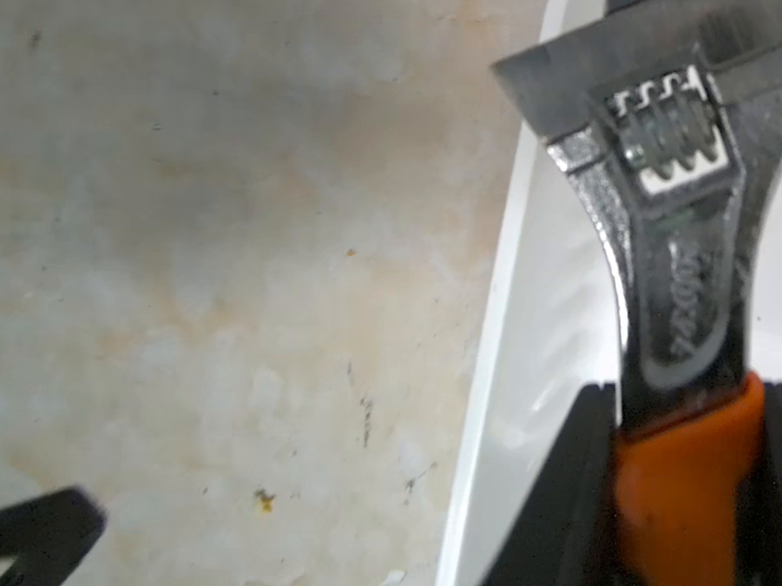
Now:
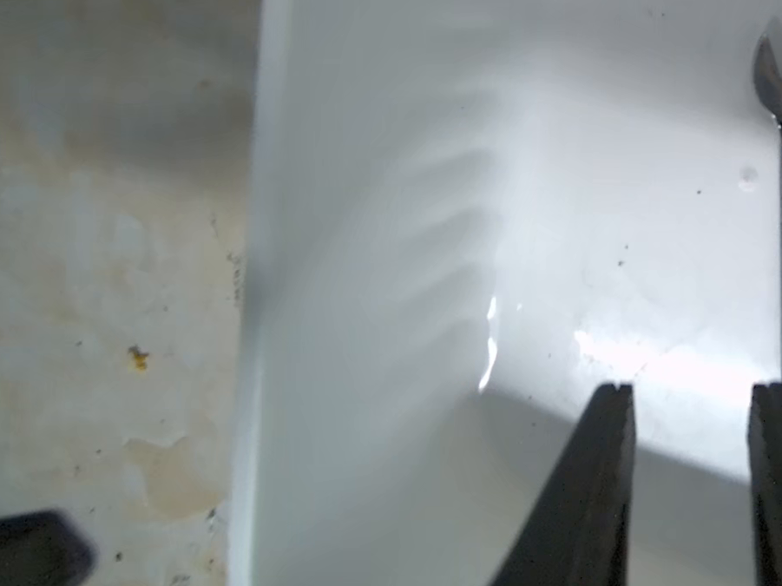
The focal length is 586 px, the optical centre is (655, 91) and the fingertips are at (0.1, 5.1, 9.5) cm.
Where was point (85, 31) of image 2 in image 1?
[243, 209]
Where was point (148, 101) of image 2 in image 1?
[298, 267]
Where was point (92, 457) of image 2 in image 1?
out of view
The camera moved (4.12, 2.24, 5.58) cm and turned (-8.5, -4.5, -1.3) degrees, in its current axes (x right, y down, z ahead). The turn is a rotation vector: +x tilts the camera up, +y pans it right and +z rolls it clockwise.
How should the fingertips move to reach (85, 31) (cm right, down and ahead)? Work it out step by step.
Match in image 1: (243, 209)
Lens distortion: small
Without the rotation = (243, 209) rotated by (8.5, 4.5, 1.3) degrees = (313, 109)
Shift in x = 313 - 85 = 228 px
Pixels from centre = 313 - 655 = -342 px
Depth = (focal length · move right - pixels from centre · move ahead) / shift = (586 · 4.12 - (-342) · 5.58) / 228 = (2414.32 - (-1908.36)) / 228 = 4322.68 / 228 = 19.0 cm
Right of the camera ≈ -18.6 cm
Down from the camera ≈ -1.8 cm
Offset = (right, down, depth) - fingertips = (-18.6, -1.8, 19.0) - (0.1, 5.1, 9.5) = (-18.7, -6.9, 9.5) cm
Between the fingers? no
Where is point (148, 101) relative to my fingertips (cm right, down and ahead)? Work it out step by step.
Match in image 1: (298, 267)
Lens distortion: small
Without the rotation = (298, 267) rotated by (8.5, 4.5, 1.3) degrees = (365, 163)
Shift in x = 365 - 148 = 217 px
Pixels from centre = 365 - 655 = -290 px
Depth = (focal length · move right - pixels from centre · move ahead) / shift = (586 · 4.12 - (-290) · 5.58) / 217 = (2414.32 - (-1618.2)) / 217 = 4032.52 / 217 = 18.6 cm
Right of the camera = (x - centre x) · depth / focal length = (148 - 655) · 18.6 / 586 = -16.1 cm
Down from the camera = (y - centre y) · depth / focal length = (101 - 91) · 18.6 / 586 = 0.3 cm
Offset = (right, down, depth) - fingertips = (-16.1, 0.3, 18.6) - (0.1, 5.1, 9.5) = (-16.2, -4.8, 9.1) cm
Between the fingers? no
